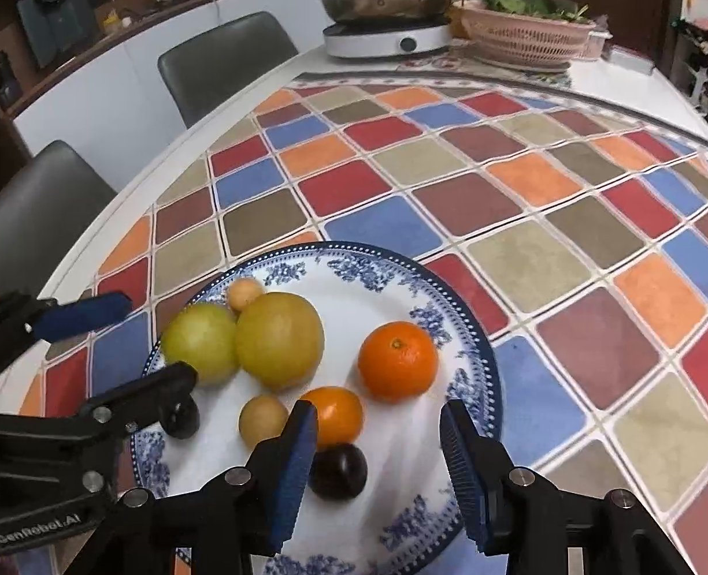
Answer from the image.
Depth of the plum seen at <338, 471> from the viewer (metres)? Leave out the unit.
0.139
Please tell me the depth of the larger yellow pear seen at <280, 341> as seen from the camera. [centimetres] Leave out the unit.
16.9
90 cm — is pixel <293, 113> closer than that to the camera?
yes
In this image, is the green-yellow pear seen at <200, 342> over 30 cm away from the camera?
no
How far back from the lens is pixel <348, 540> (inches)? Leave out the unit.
5.3
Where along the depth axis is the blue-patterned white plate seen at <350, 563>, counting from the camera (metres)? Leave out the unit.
0.124
